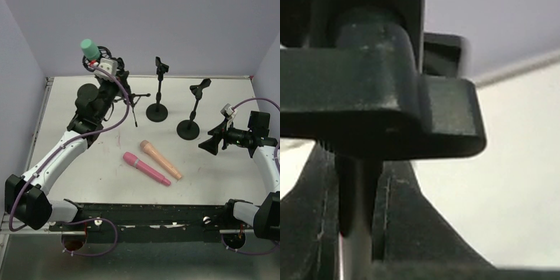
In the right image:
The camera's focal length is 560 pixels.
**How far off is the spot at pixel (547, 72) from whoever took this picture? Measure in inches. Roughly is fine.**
roughly 32 in

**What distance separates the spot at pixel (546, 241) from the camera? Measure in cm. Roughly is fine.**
roughly 61 cm

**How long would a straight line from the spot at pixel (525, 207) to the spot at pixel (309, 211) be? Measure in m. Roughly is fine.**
roughly 0.56 m

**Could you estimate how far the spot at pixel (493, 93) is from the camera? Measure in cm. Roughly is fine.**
roughly 77 cm

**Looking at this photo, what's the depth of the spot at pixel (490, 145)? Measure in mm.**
roughly 698 mm

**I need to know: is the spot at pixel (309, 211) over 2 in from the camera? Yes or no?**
yes

